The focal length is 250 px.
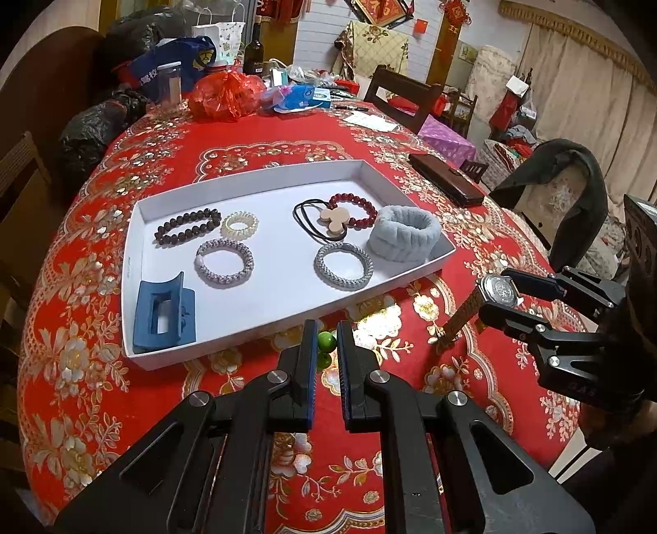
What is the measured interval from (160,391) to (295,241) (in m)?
0.204

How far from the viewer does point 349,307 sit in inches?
9.25

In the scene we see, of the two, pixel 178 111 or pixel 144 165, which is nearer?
pixel 144 165

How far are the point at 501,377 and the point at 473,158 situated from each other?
96.94 inches

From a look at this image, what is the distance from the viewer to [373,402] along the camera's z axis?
0.072m

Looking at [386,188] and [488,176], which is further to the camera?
[488,176]

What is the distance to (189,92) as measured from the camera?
0.573 metres

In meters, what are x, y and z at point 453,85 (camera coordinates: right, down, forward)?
(1.800, -2.585, 2.515)

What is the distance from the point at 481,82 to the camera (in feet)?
7.245

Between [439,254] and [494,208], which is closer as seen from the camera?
[439,254]

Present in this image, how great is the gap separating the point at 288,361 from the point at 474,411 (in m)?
0.070

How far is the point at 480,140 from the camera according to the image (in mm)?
2712

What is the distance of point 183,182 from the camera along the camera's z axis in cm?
33.4

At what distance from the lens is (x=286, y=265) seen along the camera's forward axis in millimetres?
253

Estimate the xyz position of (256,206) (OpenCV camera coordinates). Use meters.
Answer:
(-0.087, -0.080, 0.309)

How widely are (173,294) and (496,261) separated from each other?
40.6cm

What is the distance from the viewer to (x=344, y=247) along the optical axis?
0.276 m
